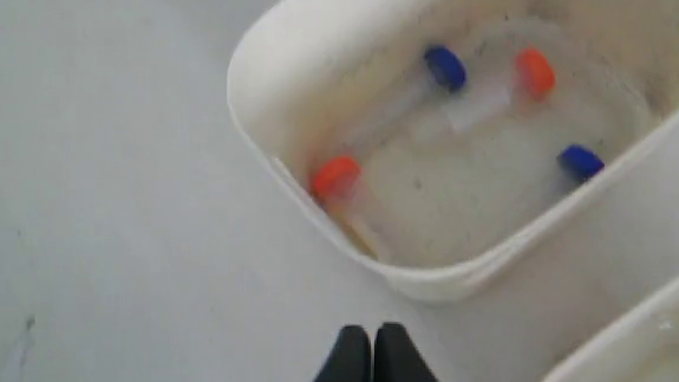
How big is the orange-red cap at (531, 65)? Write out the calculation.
Real size ~ 3.8 cm
Opposite edges: (523, 51), (548, 93)
Size in the image = sqrt((548 - 523)**2 + (93 - 51)**2) = 49 px
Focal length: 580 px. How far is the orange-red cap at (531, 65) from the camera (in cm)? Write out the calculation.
Depth = focal length * real size / size in the image = 580 * 3.8 / 49 = 45.0 cm
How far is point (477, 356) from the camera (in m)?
0.37
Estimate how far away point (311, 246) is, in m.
0.41
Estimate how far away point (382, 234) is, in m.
0.41
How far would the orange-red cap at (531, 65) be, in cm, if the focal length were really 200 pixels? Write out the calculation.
Depth = focal length * real size / size in the image = 200 * 3.8 / 49 = 15.5 cm
